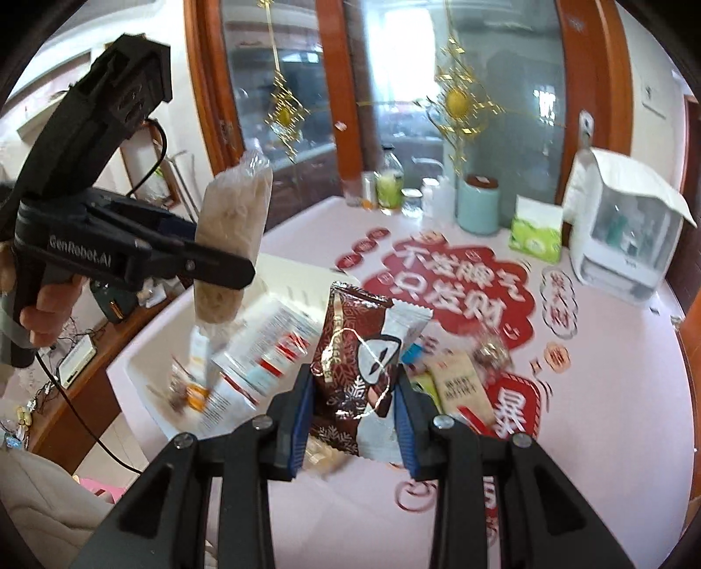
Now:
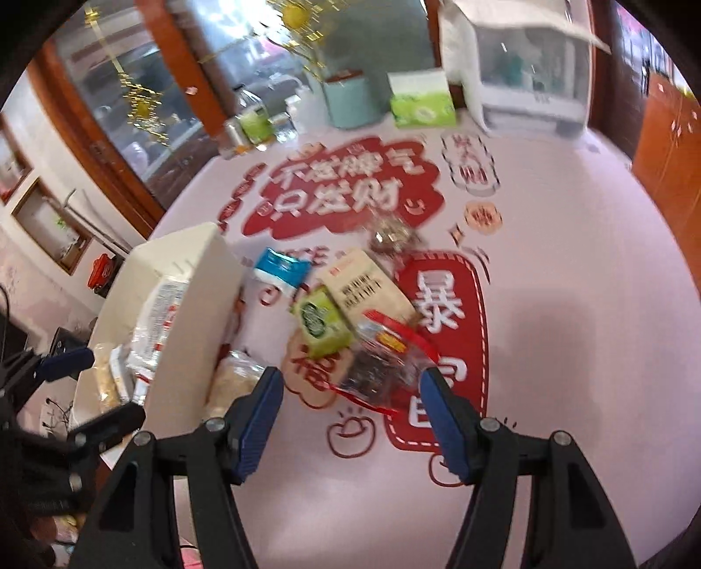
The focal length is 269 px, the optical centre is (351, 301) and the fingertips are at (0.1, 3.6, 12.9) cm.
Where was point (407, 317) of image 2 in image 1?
[487, 420]
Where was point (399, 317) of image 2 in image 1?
[482, 418]
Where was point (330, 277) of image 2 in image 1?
[437, 368]
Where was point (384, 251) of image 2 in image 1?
[483, 362]
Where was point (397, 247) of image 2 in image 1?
[494, 364]
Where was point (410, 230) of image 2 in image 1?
[507, 353]
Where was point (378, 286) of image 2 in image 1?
[473, 389]
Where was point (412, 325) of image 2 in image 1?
[489, 427]
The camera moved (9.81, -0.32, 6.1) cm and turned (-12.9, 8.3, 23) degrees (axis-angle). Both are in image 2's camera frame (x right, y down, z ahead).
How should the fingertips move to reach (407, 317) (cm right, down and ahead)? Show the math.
Same point in image 1: (487, 420)
Lens distortion: too large to triangulate
Estimated depth ≈ 24.2 cm
Right of the camera = (x - centre x) · depth / focal length = (407 - 351) · 24.2 / 269 = 5.0 cm
Down from the camera = (y - centre y) · depth / focal length = (317 - 301) · 24.2 / 269 = 1.4 cm
From the fingertips = (right, down, depth) - fingertips = (5.0, 1.4, 24.2) - (0.1, 3.6, 12.9) = (4.9, -2.2, 11.3) cm
If I closed now, would that point be between the fingertips? no
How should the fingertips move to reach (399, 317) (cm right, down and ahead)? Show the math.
Same point in image 1: (482, 418)
Lens distortion: too large to triangulate
Estimated depth ≈ 24.6 cm
Right of the camera = (x - centre x) · depth / focal length = (399 - 351) · 24.6 / 269 = 4.4 cm
Down from the camera = (y - centre y) · depth / focal length = (317 - 301) · 24.6 / 269 = 1.5 cm
From the fingertips = (right, down, depth) - fingertips = (4.4, 1.5, 24.6) - (0.1, 3.6, 12.9) = (4.3, -2.1, 11.7) cm
If I closed now, would that point be between the fingertips? no
